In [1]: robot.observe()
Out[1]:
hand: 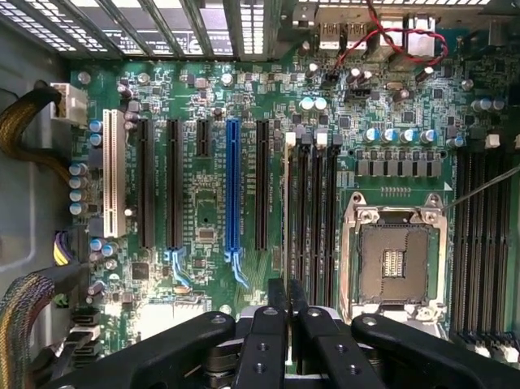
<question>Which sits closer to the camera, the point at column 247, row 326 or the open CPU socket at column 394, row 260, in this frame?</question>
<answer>point at column 247, row 326</answer>
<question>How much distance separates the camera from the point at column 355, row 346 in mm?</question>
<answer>86</answer>
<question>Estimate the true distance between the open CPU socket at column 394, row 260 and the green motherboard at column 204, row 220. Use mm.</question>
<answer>139</answer>
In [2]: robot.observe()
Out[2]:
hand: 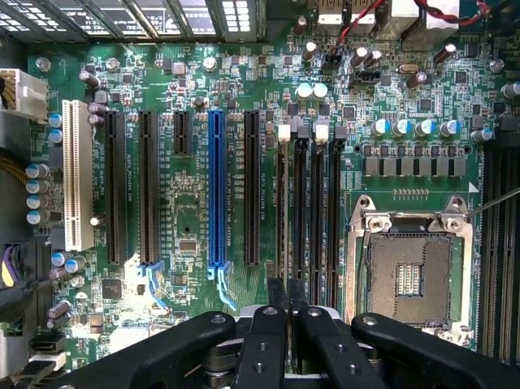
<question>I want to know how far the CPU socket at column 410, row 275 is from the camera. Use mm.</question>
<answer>192</answer>
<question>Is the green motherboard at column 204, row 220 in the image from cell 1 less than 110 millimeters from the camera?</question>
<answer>no</answer>
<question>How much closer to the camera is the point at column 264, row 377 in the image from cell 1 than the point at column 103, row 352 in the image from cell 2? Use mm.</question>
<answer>125</answer>
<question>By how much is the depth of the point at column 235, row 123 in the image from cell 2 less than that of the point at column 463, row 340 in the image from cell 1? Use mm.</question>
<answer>35</answer>
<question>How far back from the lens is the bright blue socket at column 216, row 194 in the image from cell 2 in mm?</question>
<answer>188</answer>
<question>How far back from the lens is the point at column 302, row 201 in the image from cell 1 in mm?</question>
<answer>224</answer>
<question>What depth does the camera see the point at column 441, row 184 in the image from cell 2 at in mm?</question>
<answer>191</answer>
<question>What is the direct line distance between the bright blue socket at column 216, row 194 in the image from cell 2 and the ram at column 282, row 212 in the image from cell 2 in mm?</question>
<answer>40</answer>
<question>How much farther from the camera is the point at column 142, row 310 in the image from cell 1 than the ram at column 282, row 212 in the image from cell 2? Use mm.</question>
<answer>33</answer>
